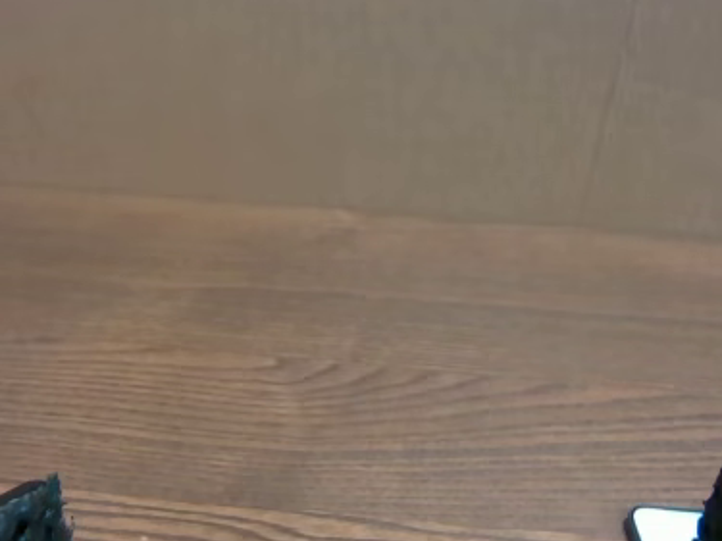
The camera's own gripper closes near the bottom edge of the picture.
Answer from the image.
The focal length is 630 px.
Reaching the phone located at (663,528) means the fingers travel 141 mm to the right, 156 mm down and 145 mm forward.
